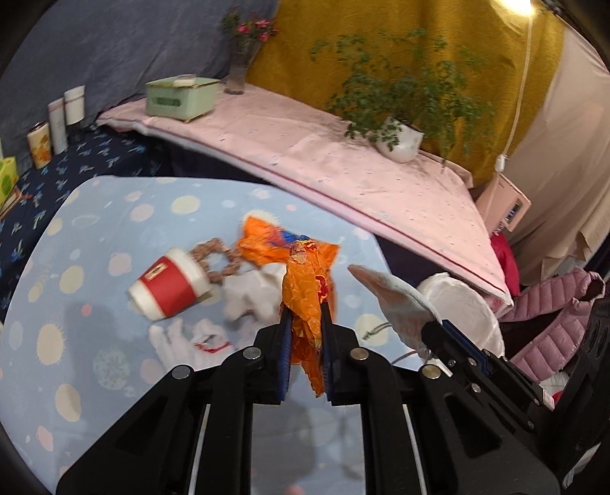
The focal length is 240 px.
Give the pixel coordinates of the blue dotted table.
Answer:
[126,213]

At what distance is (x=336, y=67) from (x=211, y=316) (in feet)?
3.395

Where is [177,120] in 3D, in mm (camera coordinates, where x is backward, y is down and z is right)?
(-500, -346, -348)

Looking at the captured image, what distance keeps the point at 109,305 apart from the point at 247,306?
18.9 cm

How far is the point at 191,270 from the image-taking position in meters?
0.249

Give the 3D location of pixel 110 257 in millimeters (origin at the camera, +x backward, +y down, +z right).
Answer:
(-257, 15, -288)

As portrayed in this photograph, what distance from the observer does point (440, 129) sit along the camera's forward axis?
1.772 feet

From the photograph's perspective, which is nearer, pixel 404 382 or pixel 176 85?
pixel 404 382

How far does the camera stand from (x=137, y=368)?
18.3cm

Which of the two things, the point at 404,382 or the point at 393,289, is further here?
the point at 393,289

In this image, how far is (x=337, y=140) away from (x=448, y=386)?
74.9 cm

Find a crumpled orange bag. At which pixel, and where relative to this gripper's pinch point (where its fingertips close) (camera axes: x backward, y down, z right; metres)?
[307, 301], offset (0.024, -0.010, 0.001)

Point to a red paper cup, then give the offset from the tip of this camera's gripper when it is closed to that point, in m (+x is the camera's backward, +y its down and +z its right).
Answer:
[168, 284], offset (-0.099, 0.007, -0.154)

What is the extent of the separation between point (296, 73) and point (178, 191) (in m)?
0.877

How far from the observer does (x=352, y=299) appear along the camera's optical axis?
13.03 inches

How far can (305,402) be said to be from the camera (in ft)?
0.711

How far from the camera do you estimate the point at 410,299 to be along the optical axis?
14.6 centimetres

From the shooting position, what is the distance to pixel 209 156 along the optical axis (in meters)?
0.475

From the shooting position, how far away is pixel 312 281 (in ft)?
0.380

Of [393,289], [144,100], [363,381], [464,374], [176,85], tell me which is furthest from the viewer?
[144,100]
